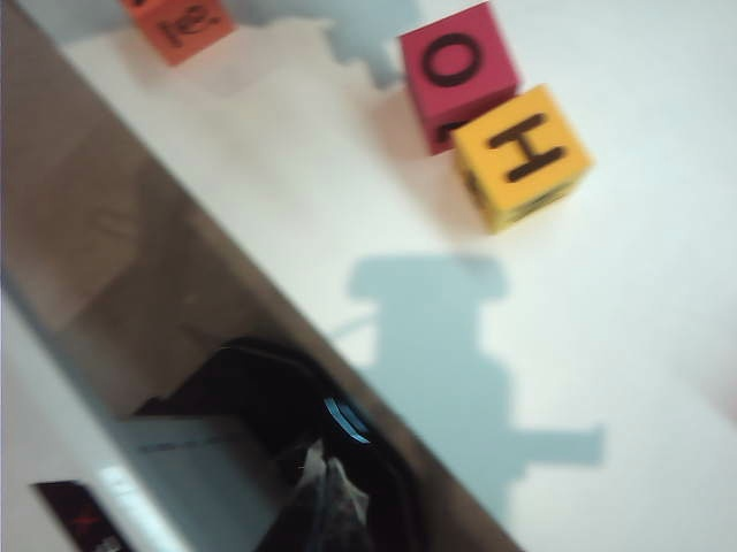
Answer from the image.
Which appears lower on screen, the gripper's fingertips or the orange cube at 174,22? The gripper's fingertips.
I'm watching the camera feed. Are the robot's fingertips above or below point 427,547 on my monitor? Above.
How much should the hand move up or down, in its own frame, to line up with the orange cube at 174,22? Up by 45 millimetres.
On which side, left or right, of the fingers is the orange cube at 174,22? Left.
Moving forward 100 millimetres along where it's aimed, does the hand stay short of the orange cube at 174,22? Yes.
